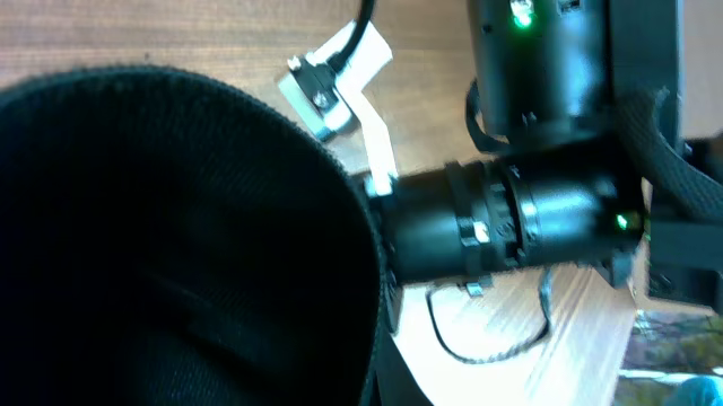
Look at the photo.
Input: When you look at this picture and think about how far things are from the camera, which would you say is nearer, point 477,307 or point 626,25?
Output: point 626,25
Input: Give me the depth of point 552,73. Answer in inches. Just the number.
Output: 5.2
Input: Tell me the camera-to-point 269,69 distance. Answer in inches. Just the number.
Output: 10.8
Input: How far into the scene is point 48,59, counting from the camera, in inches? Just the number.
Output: 7.4
